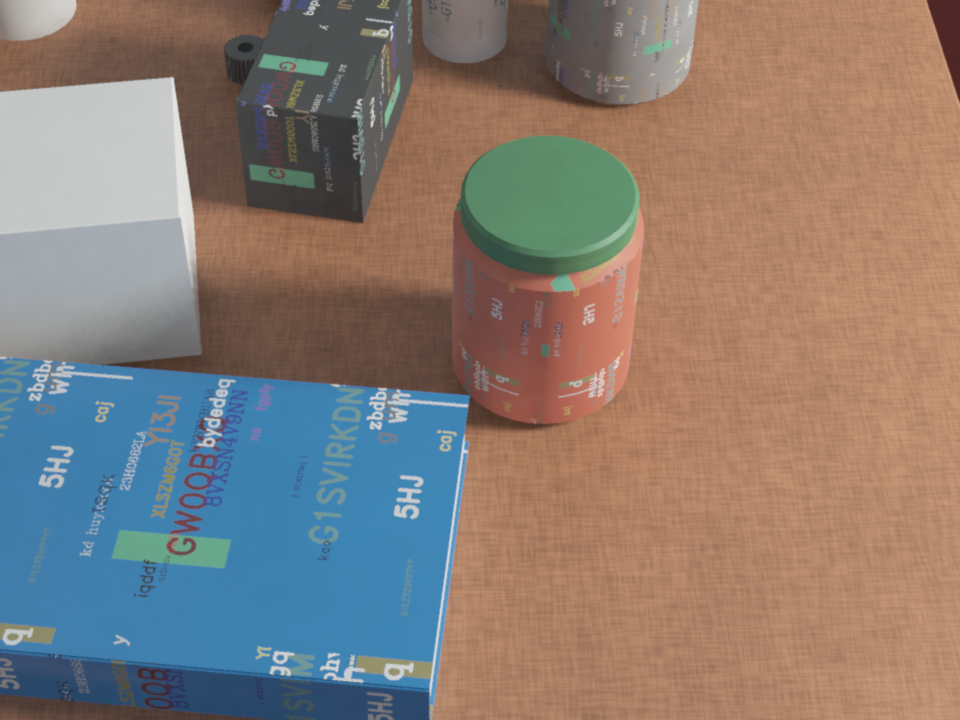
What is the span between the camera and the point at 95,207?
0.83 metres

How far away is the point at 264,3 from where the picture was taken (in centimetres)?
109.7

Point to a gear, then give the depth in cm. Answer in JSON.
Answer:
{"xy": [241, 56], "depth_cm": 103.3}

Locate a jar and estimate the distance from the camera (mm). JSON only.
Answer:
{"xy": [545, 278], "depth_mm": 797}

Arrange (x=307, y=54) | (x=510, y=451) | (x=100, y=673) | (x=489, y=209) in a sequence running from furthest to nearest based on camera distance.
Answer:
(x=307, y=54) > (x=510, y=451) > (x=489, y=209) > (x=100, y=673)

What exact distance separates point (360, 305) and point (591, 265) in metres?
0.17

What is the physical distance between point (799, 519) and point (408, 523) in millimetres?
188

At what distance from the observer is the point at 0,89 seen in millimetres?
1039

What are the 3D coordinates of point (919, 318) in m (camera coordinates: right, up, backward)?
(0.228, 0.022, -0.924)

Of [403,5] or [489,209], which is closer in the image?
[489,209]

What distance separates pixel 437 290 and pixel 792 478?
212mm

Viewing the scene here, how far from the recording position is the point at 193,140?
1010 mm

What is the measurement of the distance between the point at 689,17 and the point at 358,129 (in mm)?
215

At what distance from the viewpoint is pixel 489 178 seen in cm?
81.7

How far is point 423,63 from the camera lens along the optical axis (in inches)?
41.72

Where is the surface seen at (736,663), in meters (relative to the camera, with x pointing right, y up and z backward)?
(0.113, -0.133, -0.782)

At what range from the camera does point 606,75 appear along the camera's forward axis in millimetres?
1013

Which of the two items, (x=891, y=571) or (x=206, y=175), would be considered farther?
(x=206, y=175)

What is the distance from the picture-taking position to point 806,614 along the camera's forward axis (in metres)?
0.80
